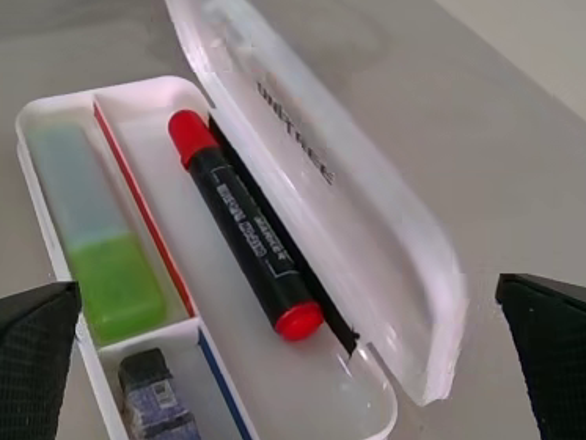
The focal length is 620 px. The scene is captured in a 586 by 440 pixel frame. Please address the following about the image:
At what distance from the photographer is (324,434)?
0.653 feet

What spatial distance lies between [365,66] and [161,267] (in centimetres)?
19.6

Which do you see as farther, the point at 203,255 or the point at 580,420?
the point at 203,255

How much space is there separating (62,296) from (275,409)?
0.127m

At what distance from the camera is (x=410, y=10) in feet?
1.410

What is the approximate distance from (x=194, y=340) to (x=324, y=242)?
0.193 feet

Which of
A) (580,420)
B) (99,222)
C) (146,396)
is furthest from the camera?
(99,222)

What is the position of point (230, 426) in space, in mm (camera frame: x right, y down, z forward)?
(-20, 67, 197)

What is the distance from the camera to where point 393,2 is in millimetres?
435

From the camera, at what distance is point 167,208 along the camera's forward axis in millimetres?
262

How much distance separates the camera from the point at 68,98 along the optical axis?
0.922 feet

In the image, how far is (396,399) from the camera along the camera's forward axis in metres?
0.211

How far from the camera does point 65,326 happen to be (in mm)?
91

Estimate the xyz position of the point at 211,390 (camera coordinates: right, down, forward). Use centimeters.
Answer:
(-2.8, 5.7, 20.5)

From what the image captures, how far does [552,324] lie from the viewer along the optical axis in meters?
0.089

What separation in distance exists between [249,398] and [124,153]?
0.135 metres

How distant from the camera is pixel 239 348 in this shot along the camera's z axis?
21.9 cm

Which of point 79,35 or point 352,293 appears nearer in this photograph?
point 352,293

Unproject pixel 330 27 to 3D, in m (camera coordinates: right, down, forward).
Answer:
(0.023, -0.121, 0.398)

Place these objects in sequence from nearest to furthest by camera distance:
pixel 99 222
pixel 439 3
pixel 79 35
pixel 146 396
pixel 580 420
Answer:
pixel 580 420 < pixel 146 396 < pixel 99 222 < pixel 79 35 < pixel 439 3

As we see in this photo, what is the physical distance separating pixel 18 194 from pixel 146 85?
80 millimetres

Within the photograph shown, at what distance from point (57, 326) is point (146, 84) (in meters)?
0.226
